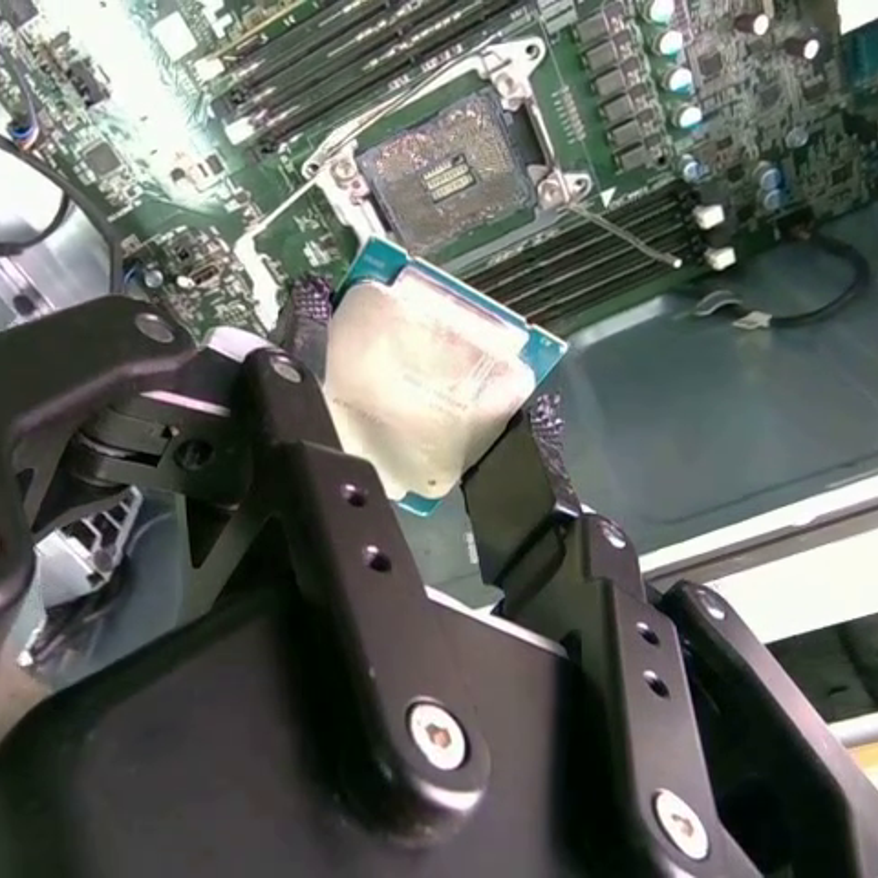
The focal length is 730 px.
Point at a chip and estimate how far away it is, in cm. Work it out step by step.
Location: (445, 178)
Opposite edges: (381, 208), (512, 144)
Size in pixels = sqrt((512 - 381)^2 + (208 - 144)^2) = 146 px
True size ≈ 5.7 cm
Distance from the camera = focal length * true size / size in pixels = 730 * 5.7 / 146 = 28.5 cm
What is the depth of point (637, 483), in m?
0.248
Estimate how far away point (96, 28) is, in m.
0.267
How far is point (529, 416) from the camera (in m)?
0.147
